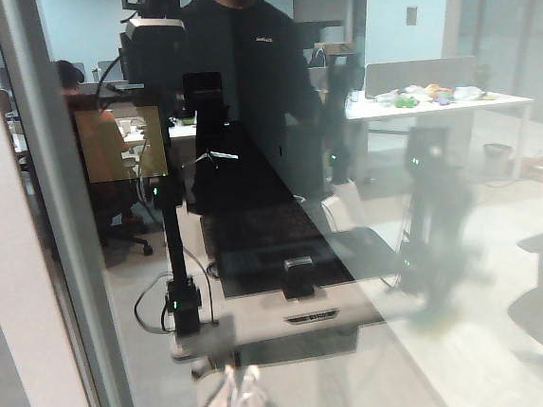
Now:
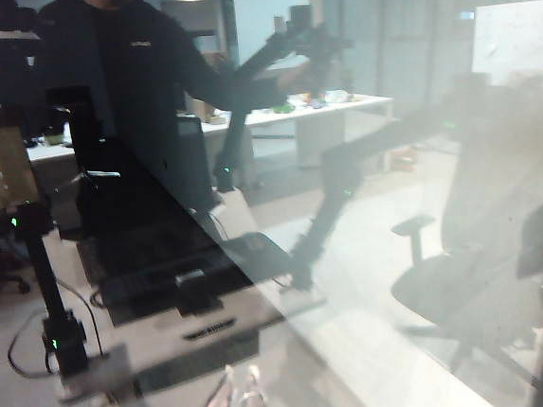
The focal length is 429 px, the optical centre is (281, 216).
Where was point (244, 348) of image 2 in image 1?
[342, 342]
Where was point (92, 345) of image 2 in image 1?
[205, 311]
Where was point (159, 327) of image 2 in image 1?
[265, 306]
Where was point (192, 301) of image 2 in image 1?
[297, 286]
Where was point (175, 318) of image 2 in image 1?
[280, 300]
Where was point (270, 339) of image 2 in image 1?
[369, 337]
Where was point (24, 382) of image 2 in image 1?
[144, 334]
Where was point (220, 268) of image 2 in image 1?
[325, 258]
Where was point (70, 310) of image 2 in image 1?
[191, 277]
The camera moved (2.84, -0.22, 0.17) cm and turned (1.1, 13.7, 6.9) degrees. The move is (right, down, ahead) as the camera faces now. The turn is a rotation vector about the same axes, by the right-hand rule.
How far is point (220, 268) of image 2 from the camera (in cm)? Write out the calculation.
Match in image 1: (325, 258)
Lens distortion: small
Without the rotation = (325, 258) rotated by (-1.1, -13.7, -6.9) degrees = (227, 267)
Parallax in x = 227 - 220 = 7 px, too small to triangulate
Estimated depth ~ 131.6 cm
